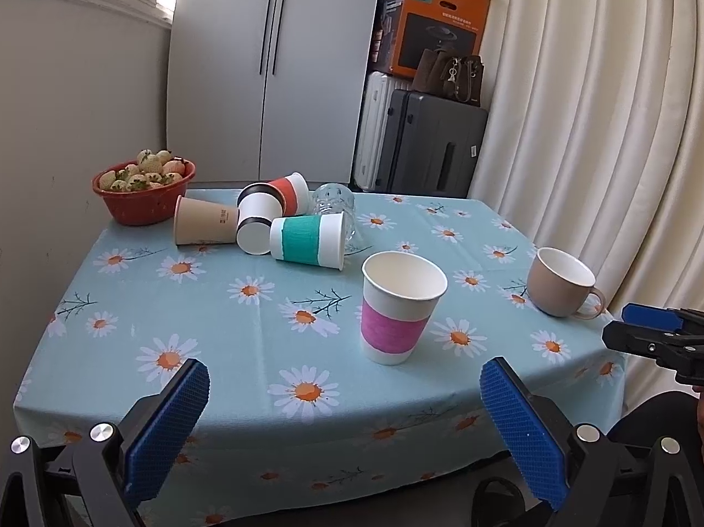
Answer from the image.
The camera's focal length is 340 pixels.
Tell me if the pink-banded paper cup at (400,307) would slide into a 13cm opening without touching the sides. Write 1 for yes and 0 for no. 1
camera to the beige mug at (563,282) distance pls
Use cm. The camera is 38.4cm from the beige mug at (563,282).
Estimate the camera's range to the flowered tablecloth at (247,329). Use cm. It's roughly 33.4cm from the lens.
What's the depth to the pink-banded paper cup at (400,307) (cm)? Around 27.4cm.
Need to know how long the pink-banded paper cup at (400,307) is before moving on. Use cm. I'd guess 10.5cm.
